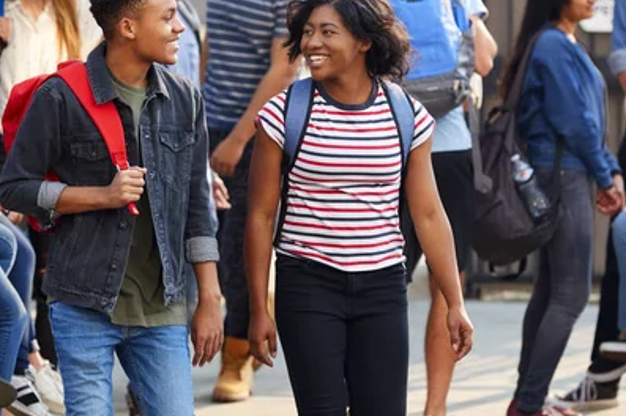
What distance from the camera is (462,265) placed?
9616 mm

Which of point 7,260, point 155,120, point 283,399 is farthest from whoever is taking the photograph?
point 283,399

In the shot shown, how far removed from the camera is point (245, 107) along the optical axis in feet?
34.2

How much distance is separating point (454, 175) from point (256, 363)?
6.59 ft

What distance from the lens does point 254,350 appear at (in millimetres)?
7236

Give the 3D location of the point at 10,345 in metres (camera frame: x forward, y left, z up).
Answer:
(8.36, 0.99, -0.45)

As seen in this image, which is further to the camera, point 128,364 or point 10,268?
point 10,268

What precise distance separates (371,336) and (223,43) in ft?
11.2

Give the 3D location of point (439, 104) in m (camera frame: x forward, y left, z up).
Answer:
(9.13, -0.45, 0.37)

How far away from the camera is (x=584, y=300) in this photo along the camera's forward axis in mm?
9950

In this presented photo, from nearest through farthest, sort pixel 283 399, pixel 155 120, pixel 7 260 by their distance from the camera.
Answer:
pixel 155 120, pixel 7 260, pixel 283 399

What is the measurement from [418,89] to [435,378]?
43.7 inches

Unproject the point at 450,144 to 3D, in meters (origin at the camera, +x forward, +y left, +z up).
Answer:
(9.30, -0.50, 0.23)

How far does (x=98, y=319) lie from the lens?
6.85m

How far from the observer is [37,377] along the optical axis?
387 inches

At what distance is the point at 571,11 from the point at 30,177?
3539 mm

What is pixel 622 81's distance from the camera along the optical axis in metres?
10.7

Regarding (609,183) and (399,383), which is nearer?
(399,383)

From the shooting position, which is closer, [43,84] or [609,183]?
[43,84]

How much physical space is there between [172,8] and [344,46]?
1.71ft

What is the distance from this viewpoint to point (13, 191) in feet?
22.4

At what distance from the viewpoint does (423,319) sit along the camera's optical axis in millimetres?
13047

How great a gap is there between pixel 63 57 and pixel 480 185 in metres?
1.67
